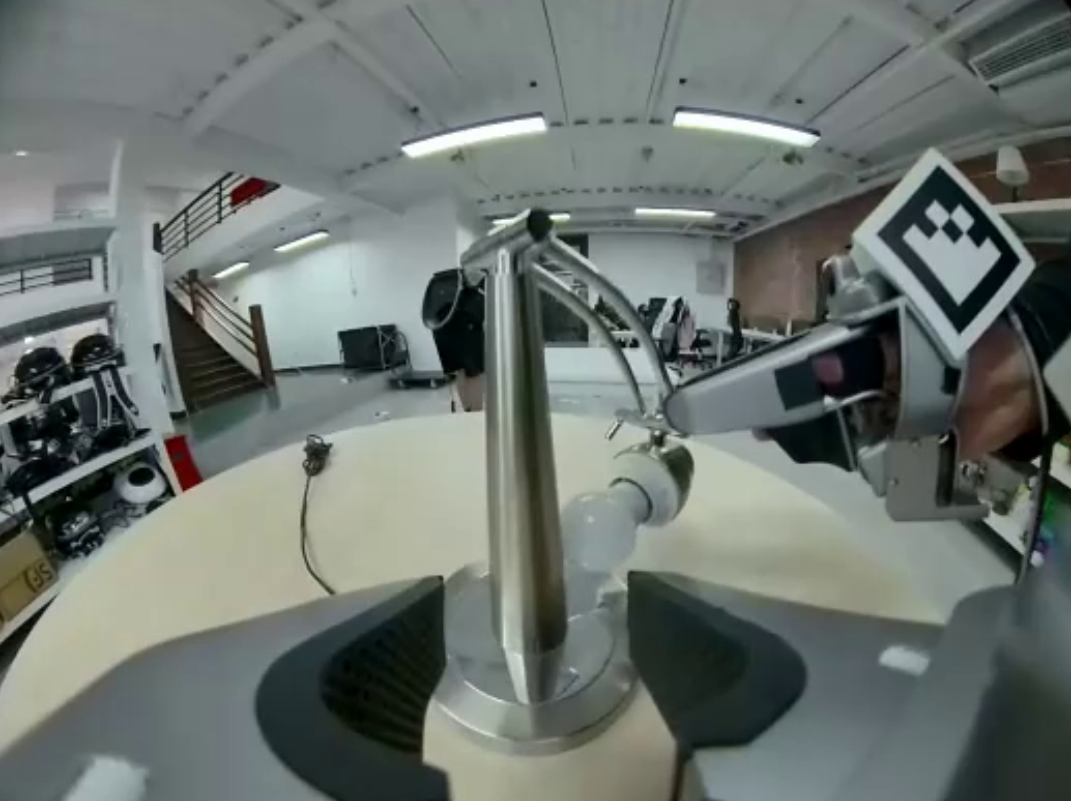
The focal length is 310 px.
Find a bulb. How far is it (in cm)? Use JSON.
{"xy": [599, 524], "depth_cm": 16.5}
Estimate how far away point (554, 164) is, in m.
3.202
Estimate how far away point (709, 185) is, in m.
3.461
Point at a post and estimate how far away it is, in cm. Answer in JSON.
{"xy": [520, 462], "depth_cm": 13.2}
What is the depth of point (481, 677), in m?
0.154
